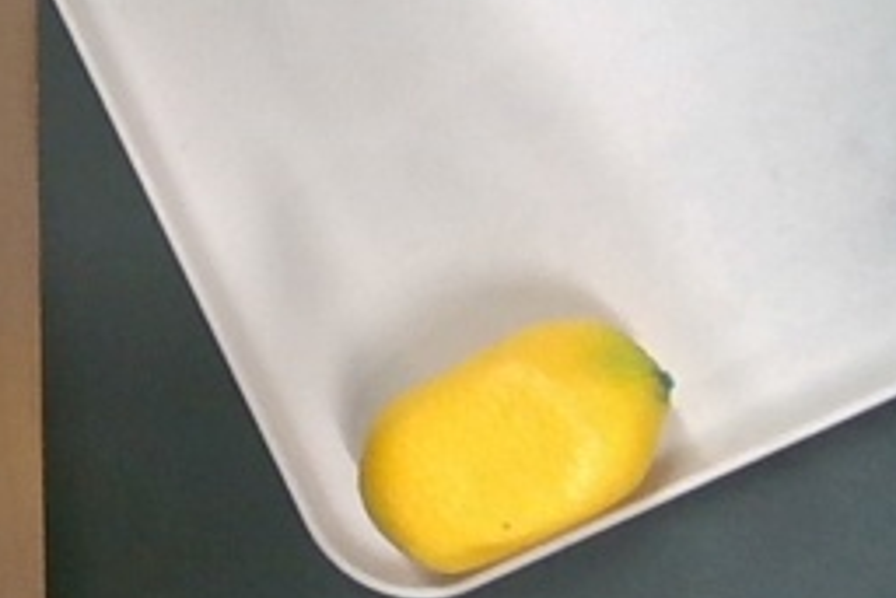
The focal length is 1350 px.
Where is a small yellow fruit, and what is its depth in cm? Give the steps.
Location: (526, 442)
Opposite edges: (371, 516), (662, 371)
Span in the image = sqrt((662 - 371)^2 + (516 - 371)^2) = 325 px
Physical span: about 8.2 cm
Depth = focal length * physical span / span in the image = 1350 * 8.2 / 325 = 34.1 cm
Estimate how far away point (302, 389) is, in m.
0.390
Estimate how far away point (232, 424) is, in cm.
40.1
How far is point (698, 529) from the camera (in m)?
0.361
